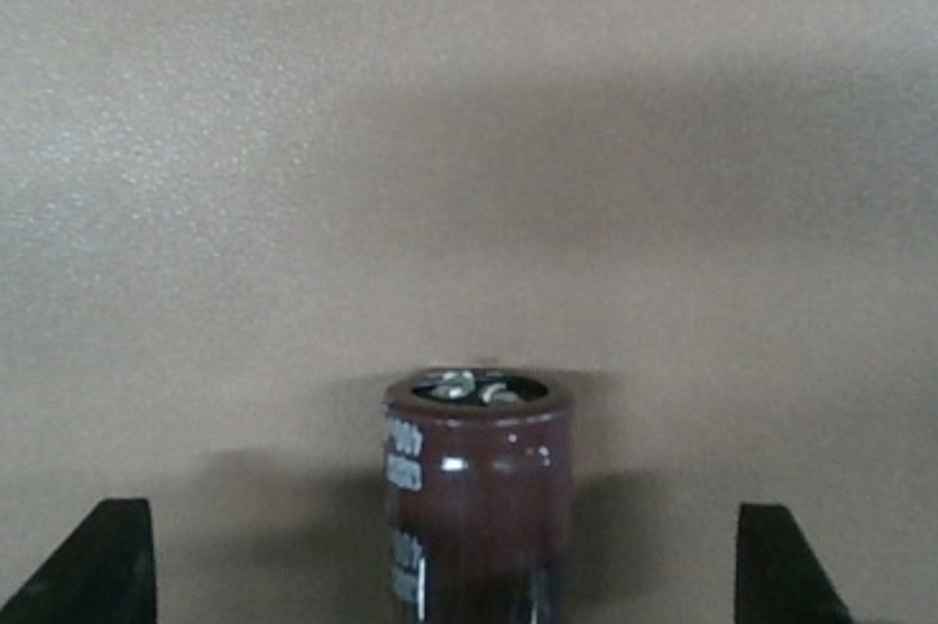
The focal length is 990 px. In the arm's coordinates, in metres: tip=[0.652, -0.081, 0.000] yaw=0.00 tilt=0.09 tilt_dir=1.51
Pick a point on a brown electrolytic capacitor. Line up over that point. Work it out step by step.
Brown electrolytic capacitor: at (479, 438)
Where the gripper would land: (444, 556)
Error right in the image ≈ 0.007 m
Error up in the image ≈ 0.026 m
Image right, in the arm's axes = (cos(yaw), sin(yaw)) = (cos(0.00), sin(0.00)) = (1.000, 0.000)
Image up, in the arm's axes = (-sin(yaw), cos(yaw)) = (0.000, 1.000)
Move = error right × image right + error up × image up = 0.007 × (1.000, 0.000) + 0.026 × (0.000, 1.000) = (0.007, 0.026) m
Target = tip + move = (0.652, -0.081) + (0.007, 0.026) = (0.659, -0.055) m
Length of the move = √(0.007² + 0.026²) = 0.027 m
Lined up before moving (within 0.02 m)? 0.027 ≥ 0.02, so no
